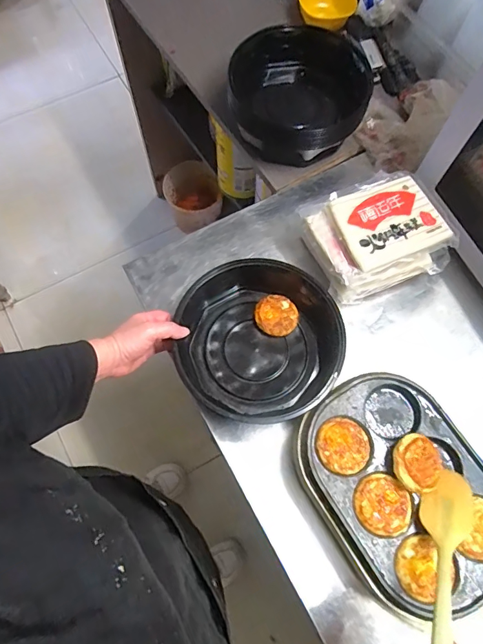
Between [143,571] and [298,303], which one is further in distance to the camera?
[298,303]

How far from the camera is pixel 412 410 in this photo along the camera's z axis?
0.547m

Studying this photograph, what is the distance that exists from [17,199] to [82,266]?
1.255 feet

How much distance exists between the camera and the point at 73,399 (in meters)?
0.492

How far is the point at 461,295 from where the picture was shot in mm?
670

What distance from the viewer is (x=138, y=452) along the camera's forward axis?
1.315m

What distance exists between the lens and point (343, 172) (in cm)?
73.9

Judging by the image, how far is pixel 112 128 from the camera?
1.785 metres

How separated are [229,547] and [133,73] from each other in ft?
4.478

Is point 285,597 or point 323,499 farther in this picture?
point 285,597

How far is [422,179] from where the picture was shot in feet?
2.136

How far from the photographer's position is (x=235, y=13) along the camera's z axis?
0.900 metres

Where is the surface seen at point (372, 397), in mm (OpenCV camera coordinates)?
(170, 98, 551)

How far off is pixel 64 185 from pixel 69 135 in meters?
0.240

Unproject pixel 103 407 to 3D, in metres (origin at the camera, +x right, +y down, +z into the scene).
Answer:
(-0.421, 0.261, 1.304)

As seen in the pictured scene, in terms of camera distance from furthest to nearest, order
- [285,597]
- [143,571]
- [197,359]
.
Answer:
[285,597], [197,359], [143,571]

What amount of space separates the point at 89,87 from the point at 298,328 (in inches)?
70.80

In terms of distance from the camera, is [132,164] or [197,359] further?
[132,164]

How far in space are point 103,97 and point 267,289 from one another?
1.613 m

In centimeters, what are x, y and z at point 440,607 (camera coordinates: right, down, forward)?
(19.4, 27.9, 41.7)

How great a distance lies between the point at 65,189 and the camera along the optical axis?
1.711 m

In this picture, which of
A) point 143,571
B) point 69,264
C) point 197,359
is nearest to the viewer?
point 143,571

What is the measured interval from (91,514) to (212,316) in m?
0.377
